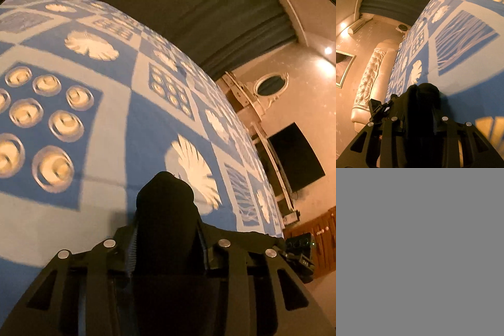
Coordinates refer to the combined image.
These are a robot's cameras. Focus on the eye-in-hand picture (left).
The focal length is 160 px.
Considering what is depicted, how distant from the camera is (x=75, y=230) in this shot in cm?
9.3

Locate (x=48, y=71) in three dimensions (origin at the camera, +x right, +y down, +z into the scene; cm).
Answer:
(-14.8, -12.2, 12.8)

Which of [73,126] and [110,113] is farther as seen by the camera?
[110,113]

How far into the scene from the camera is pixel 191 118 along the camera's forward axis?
0.36 metres

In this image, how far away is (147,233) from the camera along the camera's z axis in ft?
0.29

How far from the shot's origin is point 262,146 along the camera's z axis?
5.989 ft

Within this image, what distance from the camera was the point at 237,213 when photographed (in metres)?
0.30

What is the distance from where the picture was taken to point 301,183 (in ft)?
4.32

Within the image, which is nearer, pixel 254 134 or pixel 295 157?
pixel 295 157

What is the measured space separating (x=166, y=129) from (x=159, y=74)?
222 millimetres

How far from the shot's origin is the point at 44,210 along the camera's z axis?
3.27 inches

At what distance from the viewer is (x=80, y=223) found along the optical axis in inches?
3.89

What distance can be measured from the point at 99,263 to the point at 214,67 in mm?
3236

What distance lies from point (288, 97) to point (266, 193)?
2259mm

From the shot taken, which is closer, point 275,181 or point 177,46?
point 275,181

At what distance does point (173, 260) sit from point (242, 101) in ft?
8.15

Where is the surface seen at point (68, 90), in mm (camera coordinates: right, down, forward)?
(-115, -91, 142)

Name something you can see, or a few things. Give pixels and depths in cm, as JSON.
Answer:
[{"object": "blue patterned bedspread", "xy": [114, 144], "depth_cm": 15.8}]
